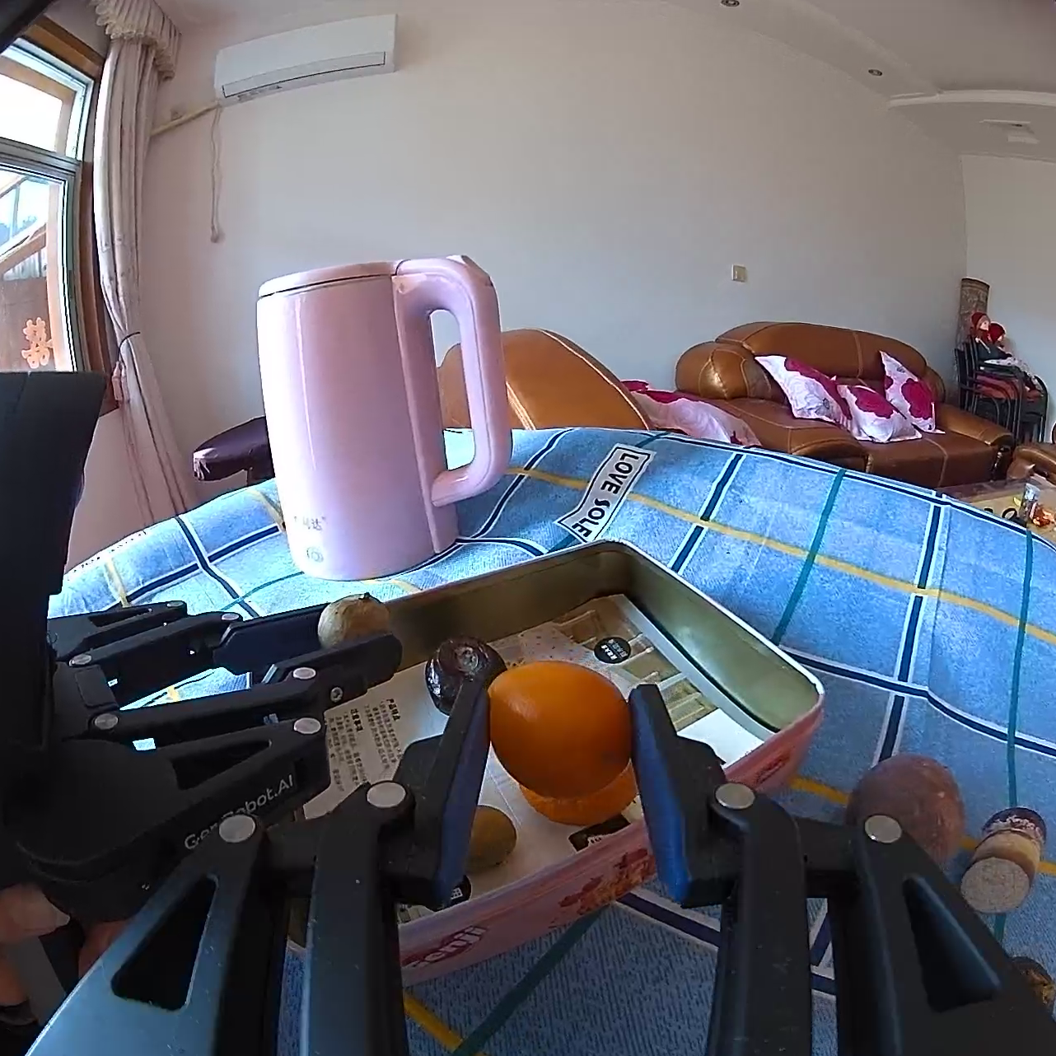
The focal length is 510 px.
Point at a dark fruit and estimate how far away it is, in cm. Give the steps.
Pixel: (459, 660)
Opposite edges: (428, 690), (488, 644)
Size in the image = √((488 − 428)² + (690 − 644)²) = 76 px
Physical size ≈ 3.4 cm
Depth = focal length × physical size / size in the image = 510 × 3.4 / 76 = 22.8 cm
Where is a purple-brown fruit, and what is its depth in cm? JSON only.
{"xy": [912, 790], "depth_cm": 12.4}
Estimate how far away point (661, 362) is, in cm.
232.2
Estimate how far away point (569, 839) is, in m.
0.166
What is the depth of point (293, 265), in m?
1.640
